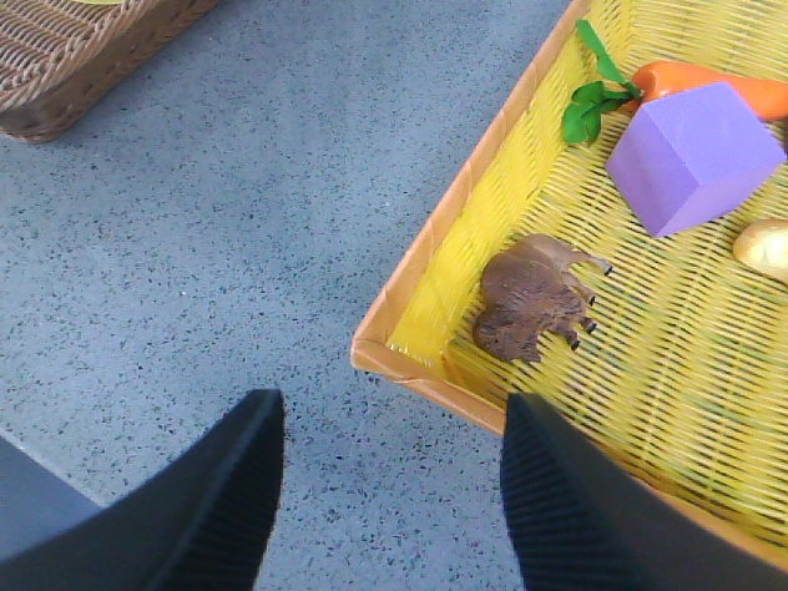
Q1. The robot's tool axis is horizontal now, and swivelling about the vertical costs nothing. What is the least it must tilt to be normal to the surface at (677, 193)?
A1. approx. 0 deg

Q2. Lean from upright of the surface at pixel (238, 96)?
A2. approx. 90 deg

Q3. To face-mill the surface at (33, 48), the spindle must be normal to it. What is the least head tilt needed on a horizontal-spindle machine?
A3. approx. 87 deg

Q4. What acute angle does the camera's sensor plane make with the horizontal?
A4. approx. 28 deg

